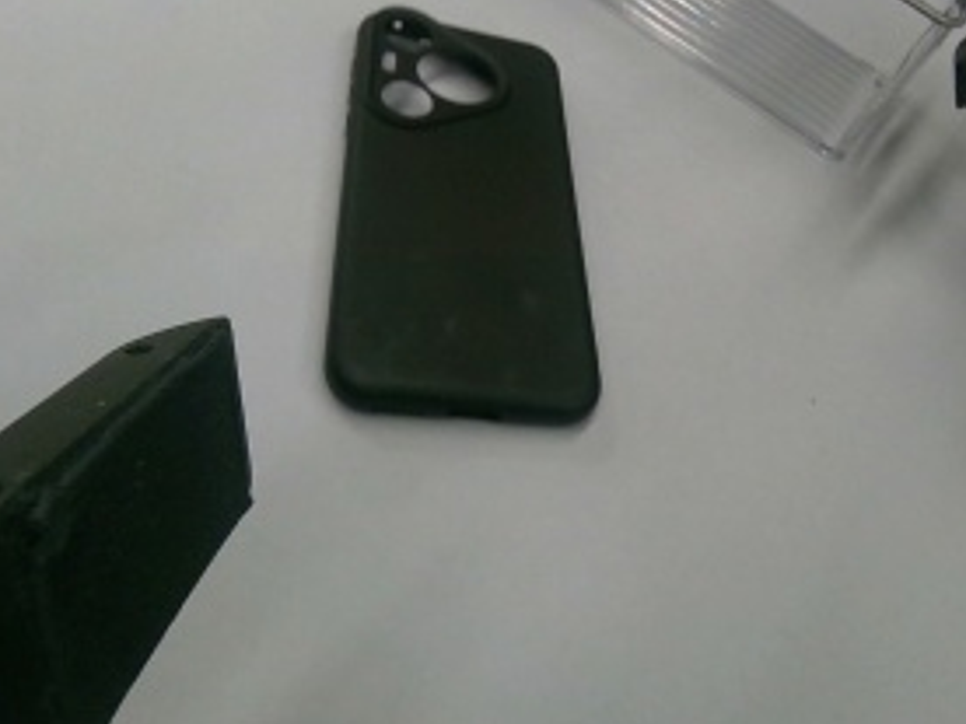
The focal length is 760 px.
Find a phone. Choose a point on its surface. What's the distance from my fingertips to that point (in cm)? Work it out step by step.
Where the fingertips would meet: pixel (606, 346), depth: about 11.2 cm
Phone: pixel (463, 243), depth: about 23.4 cm
Ahead = object depth - fingertip depth = 23.4 - 11.2 = 12.2 cm
Right of the fingertips: about -3.3 cm
Down from the fingertips: about -3.0 cm
Distance = sqrt(ahead^2 + right^2 + down^2) = sqrt(12.2^2 + (-3.3)^2 + (-3.0)^2) = 13.0 cm
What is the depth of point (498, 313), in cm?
22.4
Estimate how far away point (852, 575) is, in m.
0.223
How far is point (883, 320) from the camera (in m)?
0.288
